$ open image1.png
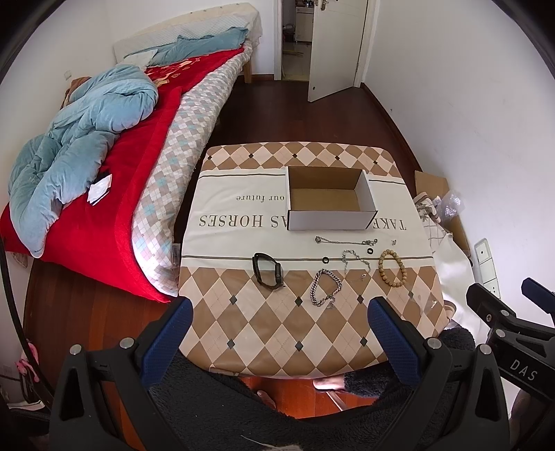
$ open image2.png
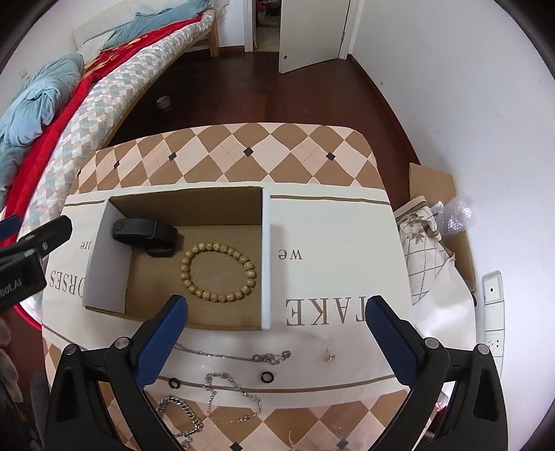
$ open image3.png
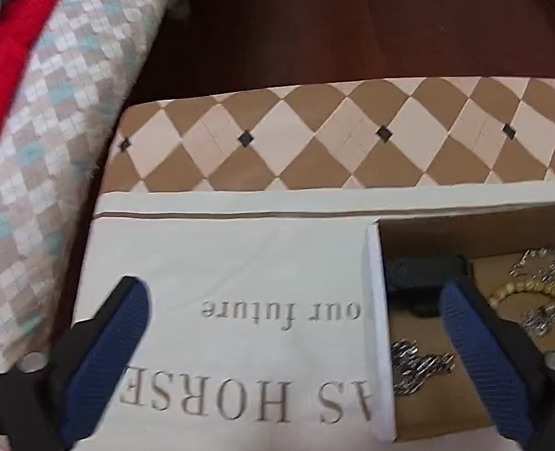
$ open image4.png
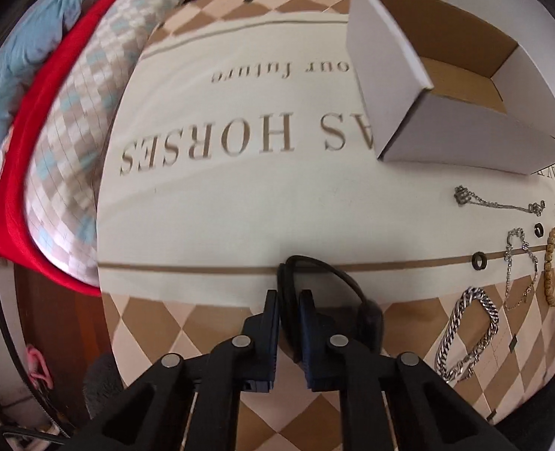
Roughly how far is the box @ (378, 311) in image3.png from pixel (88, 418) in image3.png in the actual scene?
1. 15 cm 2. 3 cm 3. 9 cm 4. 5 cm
1.

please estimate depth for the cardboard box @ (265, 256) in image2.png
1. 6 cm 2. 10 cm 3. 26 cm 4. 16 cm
4.

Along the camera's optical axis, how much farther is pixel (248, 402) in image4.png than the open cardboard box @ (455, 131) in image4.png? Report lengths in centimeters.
4 cm

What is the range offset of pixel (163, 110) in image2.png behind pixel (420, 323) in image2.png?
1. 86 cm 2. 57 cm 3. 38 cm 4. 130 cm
2.

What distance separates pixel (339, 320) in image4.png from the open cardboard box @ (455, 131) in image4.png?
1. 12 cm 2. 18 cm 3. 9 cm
1.

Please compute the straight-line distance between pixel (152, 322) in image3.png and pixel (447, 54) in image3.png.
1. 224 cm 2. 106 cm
2.

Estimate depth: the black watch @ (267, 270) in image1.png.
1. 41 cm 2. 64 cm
1.

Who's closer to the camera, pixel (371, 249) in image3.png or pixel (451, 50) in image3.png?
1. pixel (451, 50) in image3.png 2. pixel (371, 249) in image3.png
2.

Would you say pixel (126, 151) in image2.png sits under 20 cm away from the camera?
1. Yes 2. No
2.

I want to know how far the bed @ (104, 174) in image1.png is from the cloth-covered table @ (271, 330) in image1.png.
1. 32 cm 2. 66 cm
2.

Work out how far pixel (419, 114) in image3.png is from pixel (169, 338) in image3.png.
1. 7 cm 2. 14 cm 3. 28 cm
3.

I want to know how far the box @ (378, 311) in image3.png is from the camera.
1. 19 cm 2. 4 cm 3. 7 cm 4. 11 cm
1.

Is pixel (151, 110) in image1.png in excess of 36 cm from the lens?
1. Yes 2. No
1.

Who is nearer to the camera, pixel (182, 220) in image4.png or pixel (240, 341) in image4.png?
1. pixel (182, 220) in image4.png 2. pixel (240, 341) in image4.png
2.

